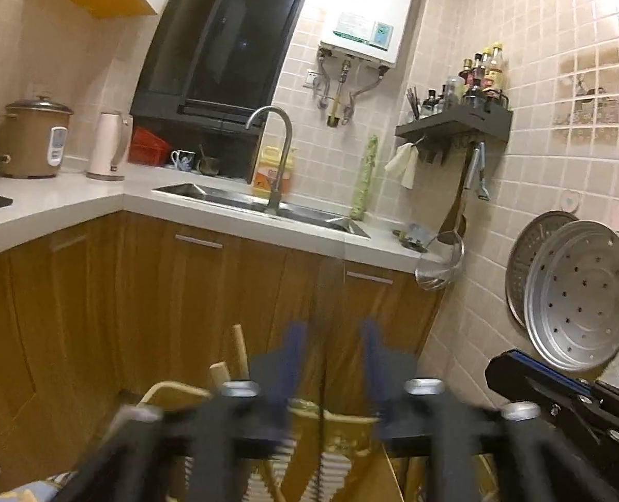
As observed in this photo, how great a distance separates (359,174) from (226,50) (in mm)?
891

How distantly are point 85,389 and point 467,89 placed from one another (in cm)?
140.5

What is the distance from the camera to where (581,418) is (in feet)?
0.231

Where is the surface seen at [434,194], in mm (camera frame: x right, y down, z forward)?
(469, -216, 1126)

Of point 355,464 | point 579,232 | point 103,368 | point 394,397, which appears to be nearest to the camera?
point 394,397

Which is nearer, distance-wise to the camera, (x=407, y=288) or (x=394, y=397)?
(x=394, y=397)

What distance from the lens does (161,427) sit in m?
0.069

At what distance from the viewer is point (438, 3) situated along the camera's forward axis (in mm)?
1050

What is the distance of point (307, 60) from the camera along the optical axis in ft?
4.098

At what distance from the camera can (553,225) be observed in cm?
52.7

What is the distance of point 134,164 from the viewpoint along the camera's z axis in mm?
1298

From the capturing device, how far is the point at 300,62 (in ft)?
4.105

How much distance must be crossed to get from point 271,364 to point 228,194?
1162 mm

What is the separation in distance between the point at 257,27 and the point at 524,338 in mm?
1614

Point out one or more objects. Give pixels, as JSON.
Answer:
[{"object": "thin blurred metal utensil", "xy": [321, 347]}, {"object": "slatted wooden basket", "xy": [334, 471]}]

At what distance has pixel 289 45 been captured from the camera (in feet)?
4.022

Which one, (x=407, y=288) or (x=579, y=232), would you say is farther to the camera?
(x=407, y=288)

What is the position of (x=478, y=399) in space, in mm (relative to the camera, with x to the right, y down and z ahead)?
(419, 381, 658)
